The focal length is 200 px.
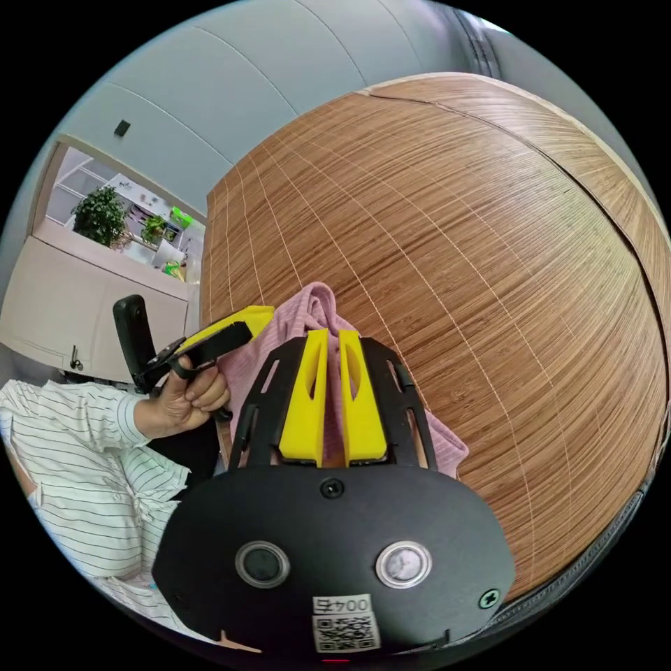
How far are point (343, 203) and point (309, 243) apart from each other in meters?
0.09

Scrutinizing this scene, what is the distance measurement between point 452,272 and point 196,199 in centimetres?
178.8

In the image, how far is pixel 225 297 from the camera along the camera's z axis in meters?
0.35

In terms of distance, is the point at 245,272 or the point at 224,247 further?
the point at 224,247

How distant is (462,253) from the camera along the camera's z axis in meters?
0.18

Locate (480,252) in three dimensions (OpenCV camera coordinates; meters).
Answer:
(0.162, -0.102, 0.176)

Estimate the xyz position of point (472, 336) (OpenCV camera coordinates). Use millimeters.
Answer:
(133, -5, 170)

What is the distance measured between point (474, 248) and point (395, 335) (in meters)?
0.14

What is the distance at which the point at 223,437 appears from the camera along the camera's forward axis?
285mm

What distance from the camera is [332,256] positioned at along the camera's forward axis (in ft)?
0.85

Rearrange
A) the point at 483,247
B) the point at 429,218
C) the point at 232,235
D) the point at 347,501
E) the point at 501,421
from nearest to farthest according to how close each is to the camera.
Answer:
the point at 347,501, the point at 501,421, the point at 483,247, the point at 429,218, the point at 232,235

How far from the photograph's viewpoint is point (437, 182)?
210mm

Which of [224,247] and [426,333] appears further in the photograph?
[224,247]

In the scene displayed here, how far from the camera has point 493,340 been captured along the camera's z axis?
159 mm

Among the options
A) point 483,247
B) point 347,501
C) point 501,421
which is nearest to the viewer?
point 347,501

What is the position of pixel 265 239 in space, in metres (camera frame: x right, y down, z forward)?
(-0.146, -0.200, 0.338)

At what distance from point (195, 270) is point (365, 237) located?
2962 mm

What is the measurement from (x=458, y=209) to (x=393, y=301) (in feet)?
0.53

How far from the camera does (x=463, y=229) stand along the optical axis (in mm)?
188

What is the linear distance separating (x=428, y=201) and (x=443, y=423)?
277 mm

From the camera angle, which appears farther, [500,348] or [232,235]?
[232,235]

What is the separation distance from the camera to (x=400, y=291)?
0.21m

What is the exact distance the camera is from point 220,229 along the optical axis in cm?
45.9
